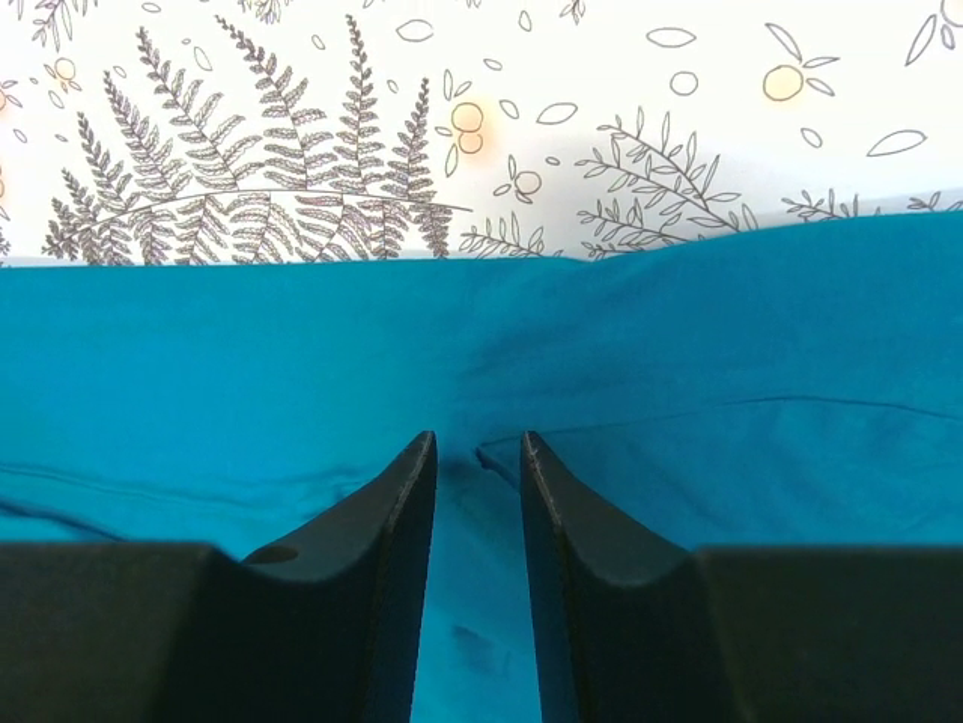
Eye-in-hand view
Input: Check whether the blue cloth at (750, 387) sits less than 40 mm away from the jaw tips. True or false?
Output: False
